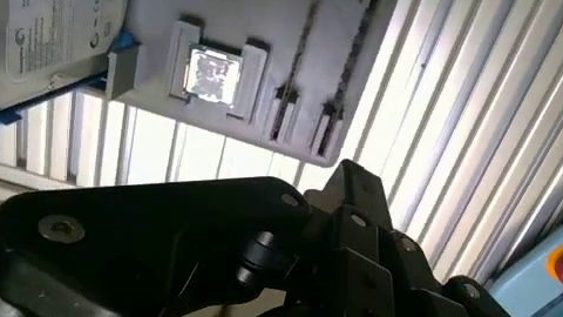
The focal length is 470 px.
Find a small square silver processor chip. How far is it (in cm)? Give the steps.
Pixel: (212, 78)
Opposite edges: (188, 70), (238, 81)
Size in pixels = √((238 - 188)² + (81 - 70)²) = 51 px
Physical size ≈ 3.6 cm
Depth = focal length × physical size / size in pixels = 470 × 3.6 / 51 = 33.2 cm
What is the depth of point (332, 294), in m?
0.087
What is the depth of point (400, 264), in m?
0.114
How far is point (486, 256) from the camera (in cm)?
41.7
